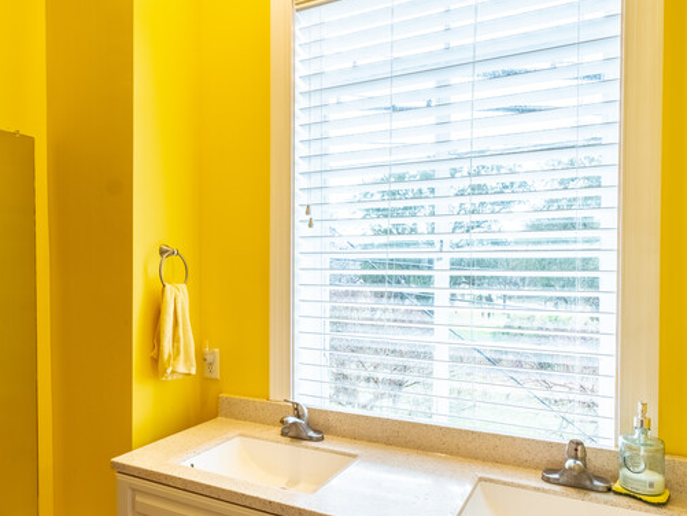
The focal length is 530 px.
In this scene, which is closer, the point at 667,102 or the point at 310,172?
the point at 667,102

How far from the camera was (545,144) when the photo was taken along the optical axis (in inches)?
63.9

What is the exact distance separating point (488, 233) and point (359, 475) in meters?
0.80

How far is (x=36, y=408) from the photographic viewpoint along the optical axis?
1.75m

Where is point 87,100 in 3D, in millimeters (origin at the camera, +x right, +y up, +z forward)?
(-915, 558, 1791)

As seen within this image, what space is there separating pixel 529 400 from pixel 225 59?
1570 mm

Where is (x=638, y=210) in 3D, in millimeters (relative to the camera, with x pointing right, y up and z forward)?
(735, 116, 1498)

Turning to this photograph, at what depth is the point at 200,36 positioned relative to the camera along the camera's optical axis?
205cm

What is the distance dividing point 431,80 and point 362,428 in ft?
3.75

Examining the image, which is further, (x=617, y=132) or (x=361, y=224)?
(x=361, y=224)

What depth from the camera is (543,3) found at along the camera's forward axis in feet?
5.37

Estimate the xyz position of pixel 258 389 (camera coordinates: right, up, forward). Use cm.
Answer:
(-33, -49, 194)

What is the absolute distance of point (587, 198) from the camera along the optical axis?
1.58 m

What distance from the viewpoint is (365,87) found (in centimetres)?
185

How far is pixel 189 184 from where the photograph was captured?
199cm

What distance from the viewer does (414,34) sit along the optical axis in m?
1.78

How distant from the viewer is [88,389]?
1761 millimetres

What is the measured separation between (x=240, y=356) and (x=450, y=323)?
0.78 meters

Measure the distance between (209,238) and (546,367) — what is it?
1234mm

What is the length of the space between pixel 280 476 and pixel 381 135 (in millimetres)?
1179

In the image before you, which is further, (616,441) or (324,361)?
(324,361)
